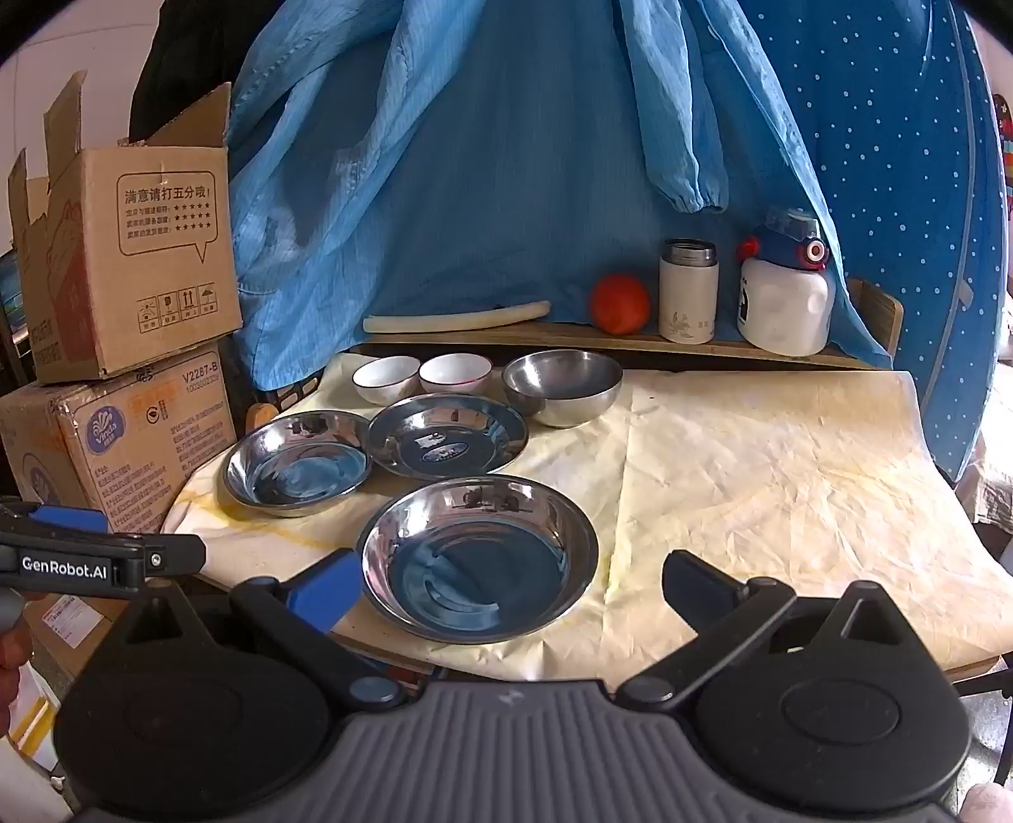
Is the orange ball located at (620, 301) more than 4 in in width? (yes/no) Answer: no
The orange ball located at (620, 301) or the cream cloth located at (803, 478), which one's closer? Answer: The cream cloth is closer to the camera.
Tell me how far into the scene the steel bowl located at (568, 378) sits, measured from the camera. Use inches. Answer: About 21 in.
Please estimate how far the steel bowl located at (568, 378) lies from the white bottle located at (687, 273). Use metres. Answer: Estimated: 0.18 m.
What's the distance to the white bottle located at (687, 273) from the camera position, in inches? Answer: The white bottle located at (687, 273) sits about 18 in away.
